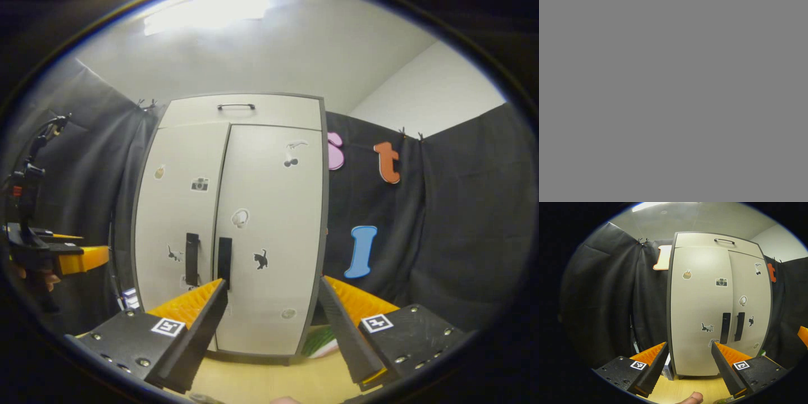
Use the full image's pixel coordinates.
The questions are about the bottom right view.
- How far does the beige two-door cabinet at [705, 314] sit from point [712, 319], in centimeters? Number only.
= 4
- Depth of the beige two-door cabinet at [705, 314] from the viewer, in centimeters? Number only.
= 31
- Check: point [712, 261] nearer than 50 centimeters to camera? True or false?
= true
